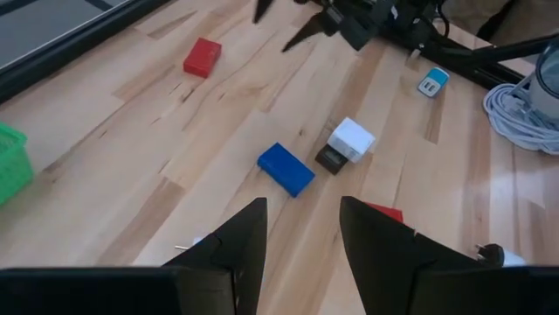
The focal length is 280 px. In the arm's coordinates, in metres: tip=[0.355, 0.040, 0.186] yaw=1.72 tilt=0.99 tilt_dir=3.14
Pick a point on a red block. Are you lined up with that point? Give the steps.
Red block: pixel (201, 60)
Where the gripper would land, going straight down: (247, 300)
Gap right in the picture ~ -0.089 m
Gap up in the picture ~ 0.295 m
Picture right, in the arm's axes = (cos(yaw), sin(yaw)) = (cos(1.72), sin(1.72)) = (-0.149, 0.989)
Picture up, in the arm's axes = (-sin(yaw), cos(yaw)) = (-0.989, -0.149)
Move = gap right * picture right + gap up * picture up = -0.089 * (-0.149, 0.989) + 0.295 * (-0.989, -0.149) = (-0.278, -0.132) m
New position = tip + move = (0.355, 0.040) + (-0.278, -0.132) = (0.077, -0.092) m
Distance to move = sqrt((-0.278)**2 + (-0.132)**2) = 0.308 m
Lined up (within 0.02 m)? 0.308 >= 0.02, so no
